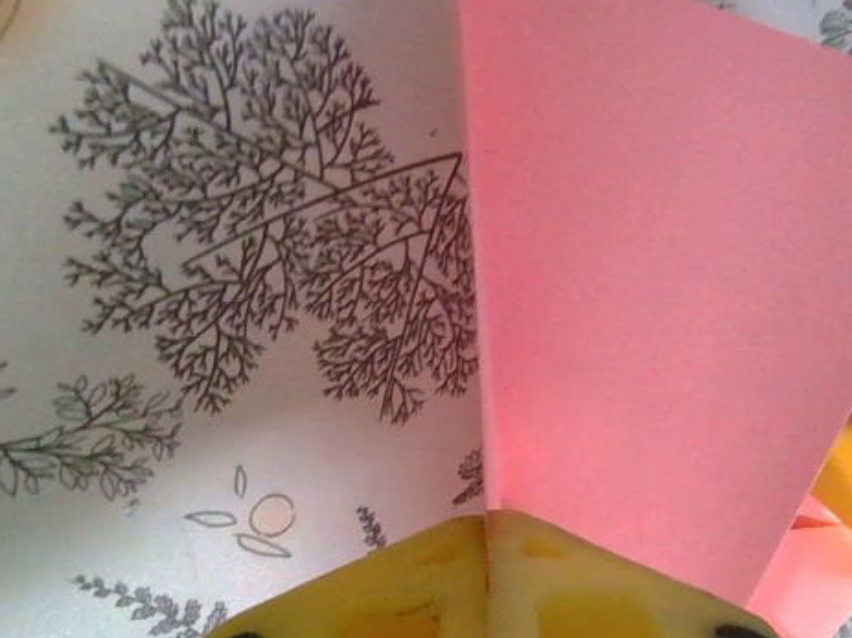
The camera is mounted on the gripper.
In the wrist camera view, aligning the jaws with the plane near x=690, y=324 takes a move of 0.036 m right and 0.011 m up.
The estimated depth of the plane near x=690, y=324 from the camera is 0.126 m.
